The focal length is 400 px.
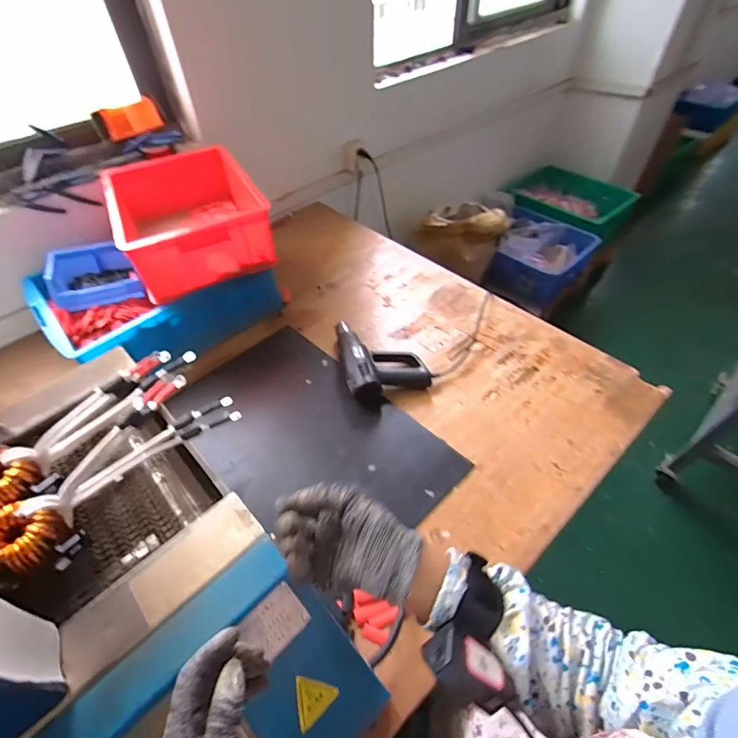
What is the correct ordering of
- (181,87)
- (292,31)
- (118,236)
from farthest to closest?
(292,31) → (181,87) → (118,236)

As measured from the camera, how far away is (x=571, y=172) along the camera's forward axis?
208.9cm

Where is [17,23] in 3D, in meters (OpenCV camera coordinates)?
(-0.794, -0.776, 0.879)

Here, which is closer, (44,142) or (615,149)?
(44,142)

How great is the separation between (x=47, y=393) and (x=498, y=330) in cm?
93.9

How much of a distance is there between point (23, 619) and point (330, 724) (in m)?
0.319

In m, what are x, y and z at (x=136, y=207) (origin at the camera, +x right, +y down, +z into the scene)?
(-0.589, -0.407, 0.992)

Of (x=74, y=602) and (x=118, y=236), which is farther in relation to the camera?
(x=118, y=236)

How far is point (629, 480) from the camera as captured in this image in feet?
5.158

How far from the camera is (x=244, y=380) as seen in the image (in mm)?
925

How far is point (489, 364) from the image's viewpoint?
36.99 inches

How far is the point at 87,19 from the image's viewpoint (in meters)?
0.960

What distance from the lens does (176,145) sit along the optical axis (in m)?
1.056

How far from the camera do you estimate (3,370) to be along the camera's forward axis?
0.983 metres

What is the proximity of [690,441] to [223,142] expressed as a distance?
194.7cm

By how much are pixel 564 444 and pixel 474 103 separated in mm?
1739

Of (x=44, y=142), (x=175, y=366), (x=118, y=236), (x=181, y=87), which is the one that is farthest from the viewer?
(x=181, y=87)

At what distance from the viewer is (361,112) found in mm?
1366

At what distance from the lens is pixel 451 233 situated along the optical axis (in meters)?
1.658

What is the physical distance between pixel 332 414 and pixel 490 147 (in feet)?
6.090

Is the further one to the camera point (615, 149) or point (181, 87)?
point (615, 149)

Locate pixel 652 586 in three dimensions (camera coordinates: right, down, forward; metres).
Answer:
(0.971, 0.747, 1.409)

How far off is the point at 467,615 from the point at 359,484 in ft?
1.490
